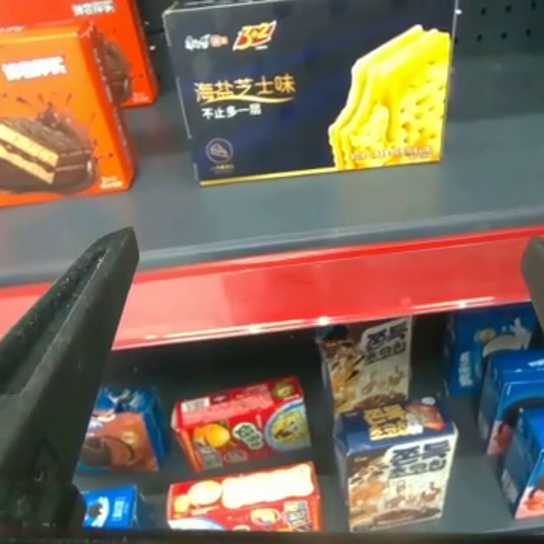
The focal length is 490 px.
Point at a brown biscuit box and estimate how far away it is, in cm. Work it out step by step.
Pixel: (396, 437)
Edges: (341, 474), (452, 454)
Span in pixels = √((452 − 341)² + (474 − 454)²) = 113 px
Real span ≈ 11.2 cm
Distance from the camera = focal length × real span / span in pixels = 490 × 11.2 / 113 = 48.6 cm
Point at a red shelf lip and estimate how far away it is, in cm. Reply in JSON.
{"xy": [298, 289], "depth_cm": 27.0}
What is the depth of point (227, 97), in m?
0.292
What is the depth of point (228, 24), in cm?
26.8
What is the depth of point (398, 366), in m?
0.631
